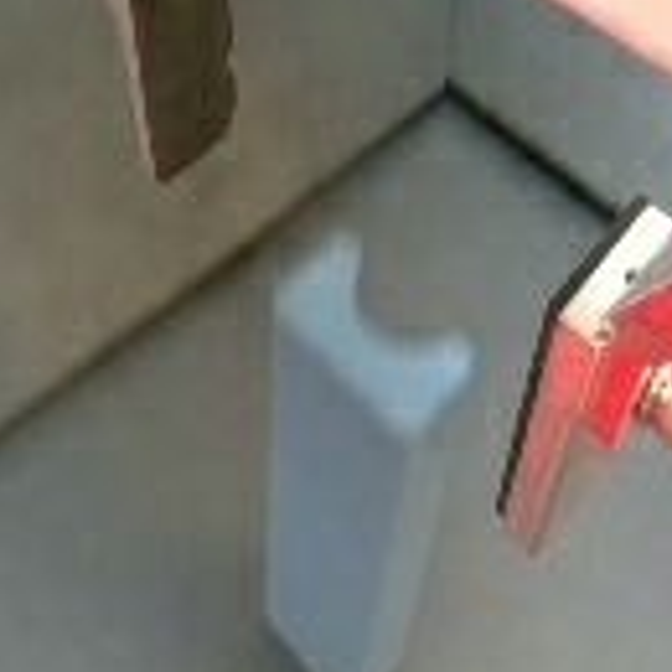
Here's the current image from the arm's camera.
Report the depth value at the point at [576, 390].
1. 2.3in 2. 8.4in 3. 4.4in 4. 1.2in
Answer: 3. 4.4in
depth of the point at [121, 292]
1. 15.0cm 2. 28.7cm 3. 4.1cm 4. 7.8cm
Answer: 2. 28.7cm
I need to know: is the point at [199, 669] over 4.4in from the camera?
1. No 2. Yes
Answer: 2. Yes
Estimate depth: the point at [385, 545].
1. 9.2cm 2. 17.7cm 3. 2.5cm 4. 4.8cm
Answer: 2. 17.7cm
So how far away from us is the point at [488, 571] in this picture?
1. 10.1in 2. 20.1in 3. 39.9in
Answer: 1. 10.1in
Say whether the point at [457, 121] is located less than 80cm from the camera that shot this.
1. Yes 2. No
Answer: 1. Yes
